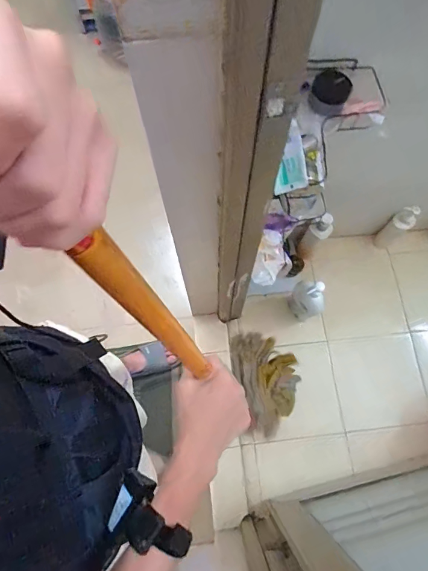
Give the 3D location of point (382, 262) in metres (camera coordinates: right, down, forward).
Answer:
(0.609, -0.082, 1.368)

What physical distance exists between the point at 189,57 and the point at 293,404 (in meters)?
1.12

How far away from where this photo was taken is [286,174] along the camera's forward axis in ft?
2.00

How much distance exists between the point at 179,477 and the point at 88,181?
32.9 cm

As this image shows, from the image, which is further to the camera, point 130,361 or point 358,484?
point 130,361

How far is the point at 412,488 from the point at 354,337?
49.5cm

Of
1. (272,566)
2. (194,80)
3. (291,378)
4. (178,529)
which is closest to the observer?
(178,529)

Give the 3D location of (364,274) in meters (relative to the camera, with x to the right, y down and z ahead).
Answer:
(0.544, -0.038, 1.370)

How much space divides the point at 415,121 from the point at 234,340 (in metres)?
0.84

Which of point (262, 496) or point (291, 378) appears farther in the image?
point (291, 378)

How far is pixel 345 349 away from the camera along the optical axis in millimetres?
1325

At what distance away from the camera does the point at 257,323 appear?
133.6cm

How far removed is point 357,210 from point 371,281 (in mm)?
260

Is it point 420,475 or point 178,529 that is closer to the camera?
point 178,529

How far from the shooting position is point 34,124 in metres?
0.12

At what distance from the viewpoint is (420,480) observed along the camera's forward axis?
100.1 centimetres

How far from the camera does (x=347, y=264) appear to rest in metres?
1.38

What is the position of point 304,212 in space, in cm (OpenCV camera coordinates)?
(25.7, -20.7, 107.2)

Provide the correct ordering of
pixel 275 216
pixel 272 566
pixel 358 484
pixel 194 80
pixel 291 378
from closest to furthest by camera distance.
pixel 194 80 → pixel 272 566 → pixel 275 216 → pixel 358 484 → pixel 291 378

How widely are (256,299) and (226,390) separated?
0.90 metres

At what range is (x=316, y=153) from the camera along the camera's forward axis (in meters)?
0.64

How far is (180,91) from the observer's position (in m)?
0.42

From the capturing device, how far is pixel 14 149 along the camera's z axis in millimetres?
126
